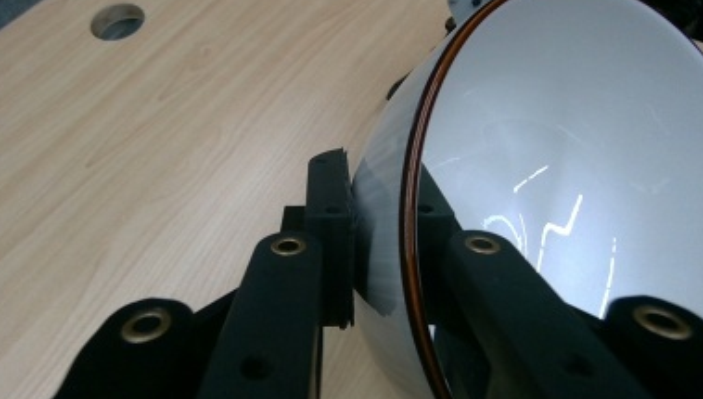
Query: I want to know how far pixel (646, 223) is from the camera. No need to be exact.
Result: around 17 centimeters
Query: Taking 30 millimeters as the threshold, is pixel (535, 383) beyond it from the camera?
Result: yes
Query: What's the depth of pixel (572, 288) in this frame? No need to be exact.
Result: around 18 centimeters
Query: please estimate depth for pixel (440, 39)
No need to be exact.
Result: around 36 centimeters
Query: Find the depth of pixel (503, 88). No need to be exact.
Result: around 16 centimeters
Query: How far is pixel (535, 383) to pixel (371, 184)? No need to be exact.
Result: around 6 centimeters
